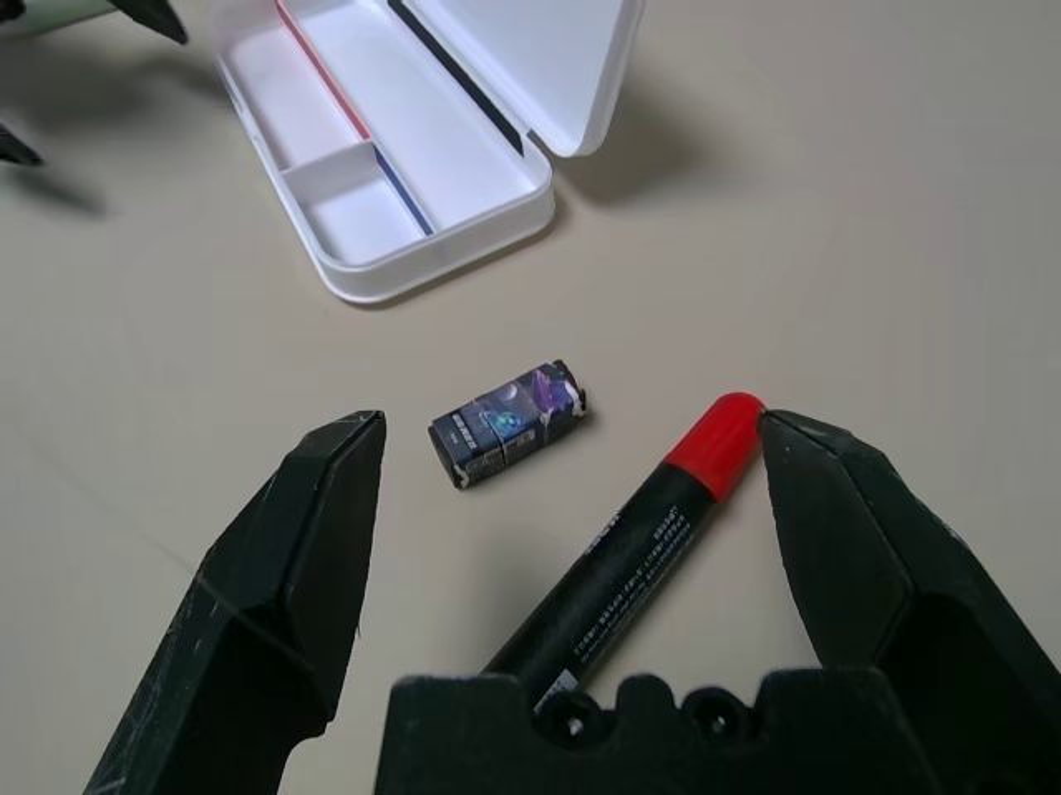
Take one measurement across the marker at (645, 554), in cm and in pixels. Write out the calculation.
Real size ≈ 1.7 cm
Edge pixels: (609, 524), (667, 573)
Apparent size = √((667 - 609)² + (573 - 524)²) = 76 px
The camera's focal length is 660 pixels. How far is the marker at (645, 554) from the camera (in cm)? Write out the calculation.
Depth = focal length · real size / apparent size = 660 · 1.7 / 76 = 14.8 cm
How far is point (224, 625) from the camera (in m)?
0.072
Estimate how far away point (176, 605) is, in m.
0.160
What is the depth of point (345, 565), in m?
0.098
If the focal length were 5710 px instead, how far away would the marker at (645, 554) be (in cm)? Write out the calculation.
Depth = focal length · real size / apparent size = 5710 · 1.7 / 76 = 127.7 cm
